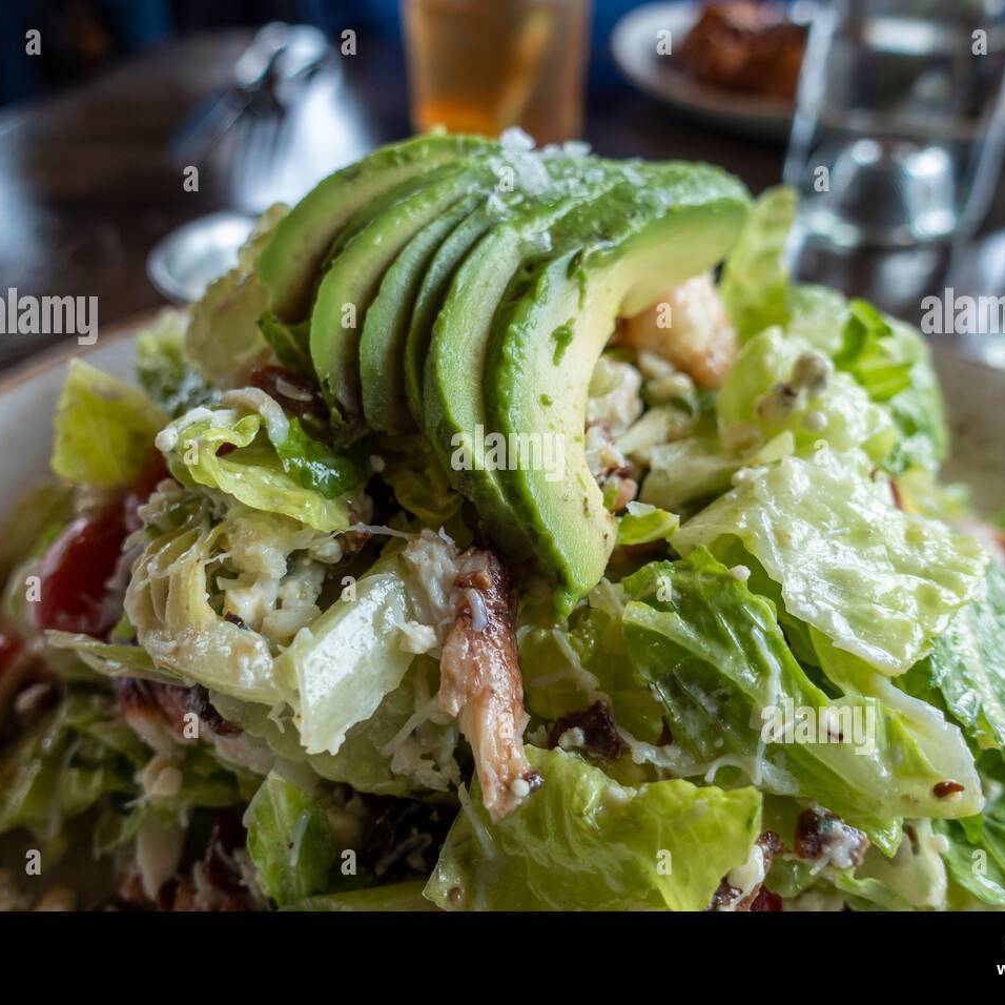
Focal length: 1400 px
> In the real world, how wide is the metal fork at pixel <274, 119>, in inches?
0.8 inches
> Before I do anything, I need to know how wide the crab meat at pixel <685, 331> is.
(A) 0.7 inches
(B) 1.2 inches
(A)
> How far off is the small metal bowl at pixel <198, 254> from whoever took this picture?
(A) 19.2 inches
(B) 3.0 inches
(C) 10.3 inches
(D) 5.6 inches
(A)
